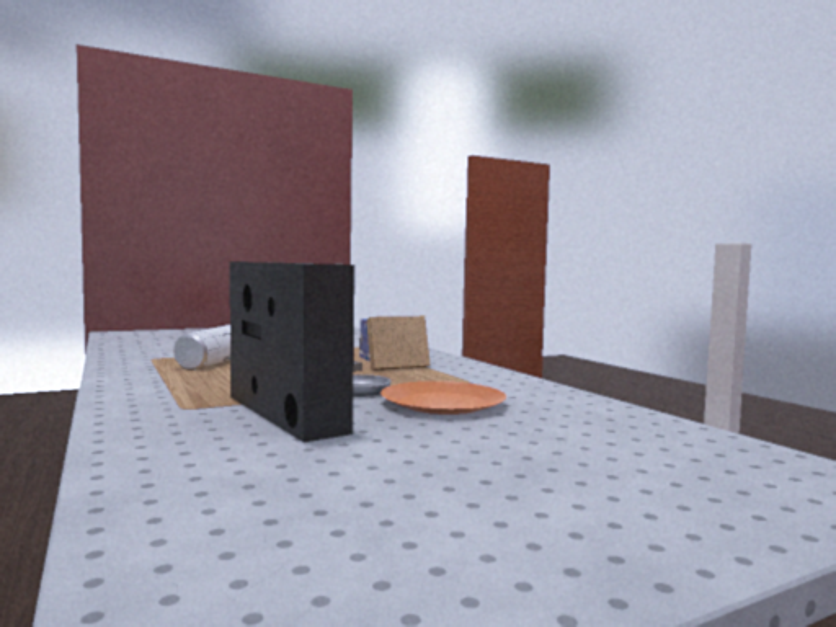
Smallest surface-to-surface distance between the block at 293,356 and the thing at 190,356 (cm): 17 cm
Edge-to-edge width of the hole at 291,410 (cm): 3 cm
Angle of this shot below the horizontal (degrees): 5°
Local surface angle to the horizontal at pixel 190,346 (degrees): 88°
